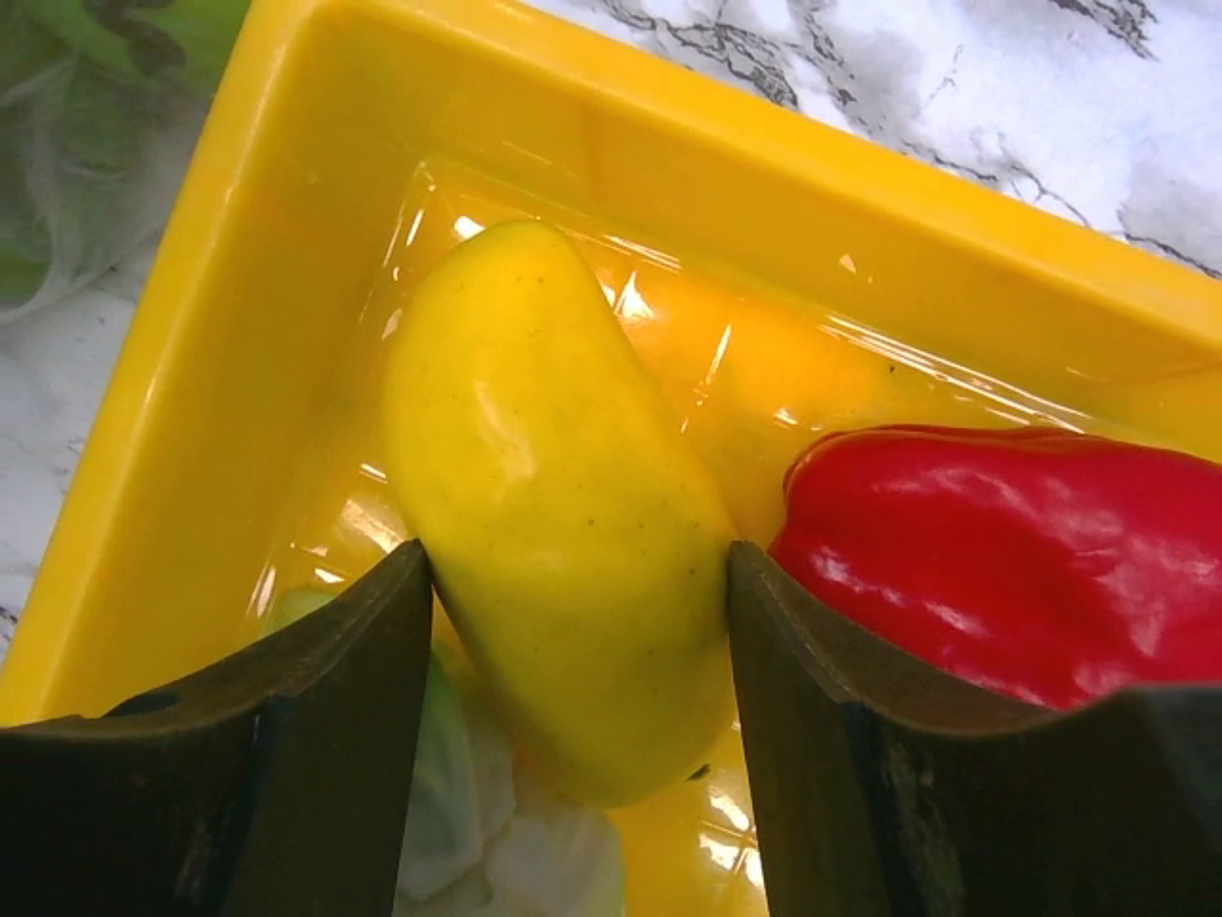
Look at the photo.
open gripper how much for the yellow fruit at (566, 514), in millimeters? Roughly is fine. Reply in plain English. Best guess: 53 mm.
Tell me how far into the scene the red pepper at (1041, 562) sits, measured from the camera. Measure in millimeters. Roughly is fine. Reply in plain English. Estimated at 132 mm.
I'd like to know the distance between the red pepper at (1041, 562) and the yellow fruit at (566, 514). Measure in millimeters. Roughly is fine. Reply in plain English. They're about 84 mm apart.
